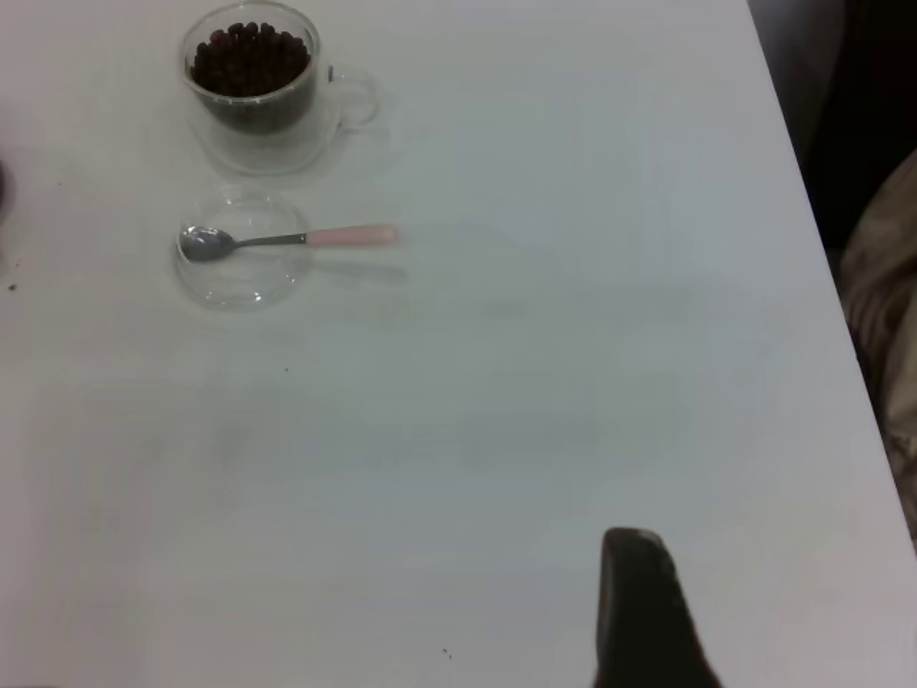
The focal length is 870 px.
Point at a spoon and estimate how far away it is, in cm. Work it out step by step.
Position in the image: (202, 244)
Opposite edges: (179, 243), (386, 243)
Span in pixels = 386 - 179 = 207 px
Actual span ~ 13.0 cm
Depth = focal length * actual span / span in pixels = 870 * 13.0 / 207 = 54.6 cm
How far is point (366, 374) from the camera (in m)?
0.516
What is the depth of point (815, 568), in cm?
46.4
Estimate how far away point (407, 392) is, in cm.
51.1
